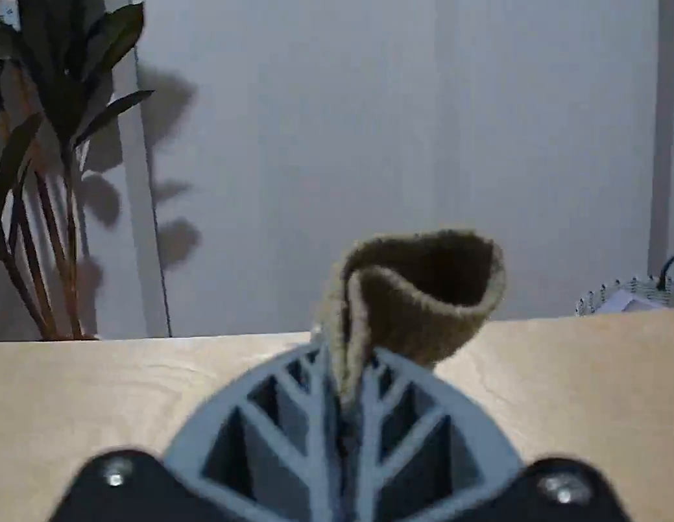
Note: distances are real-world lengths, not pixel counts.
Now find how far pixel <181, 140> is from pixel <211, 216>.
~0.22m
What is the distance between the camera and pixel <181, 140>?
~1.65m
Measure how far pixel <246, 160> and pixel <665, 34> are from each other.
~1.18m
I want to know how far pixel <309, 198> is from pixel <56, 115>.
~0.67m
depth from camera for pixel <309, 198>
~1.71m
Depth-wise, how much farther is pixel <665, 34> than pixel <56, 115>?
~0.23m
Estimate the distance from the camera to pixel <246, 160>.
~1.67m
